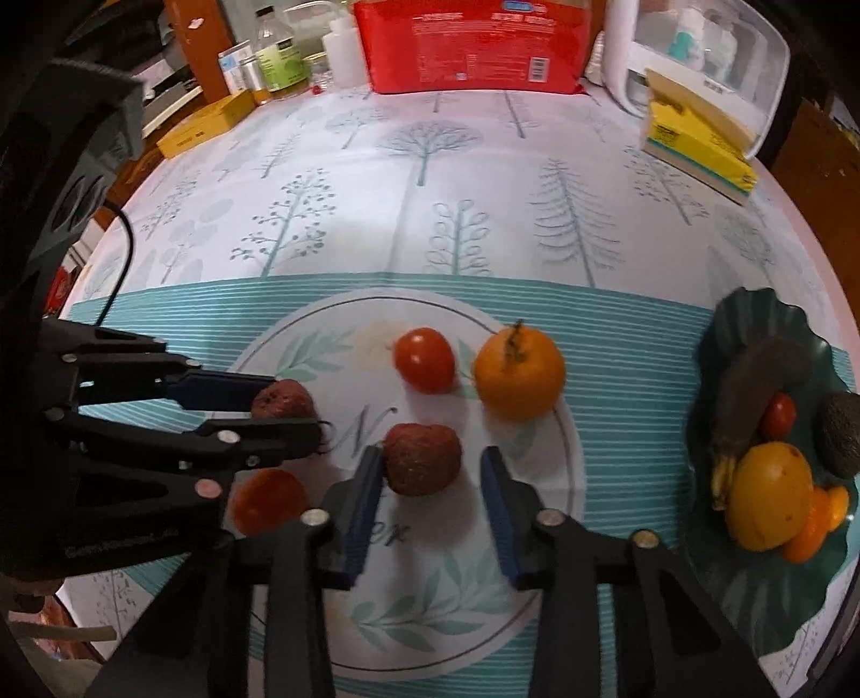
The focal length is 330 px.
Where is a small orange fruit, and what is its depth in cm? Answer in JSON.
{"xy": [517, 369], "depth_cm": 11.9}
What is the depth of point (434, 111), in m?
0.275
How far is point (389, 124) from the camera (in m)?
0.268
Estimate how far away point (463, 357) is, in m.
0.158
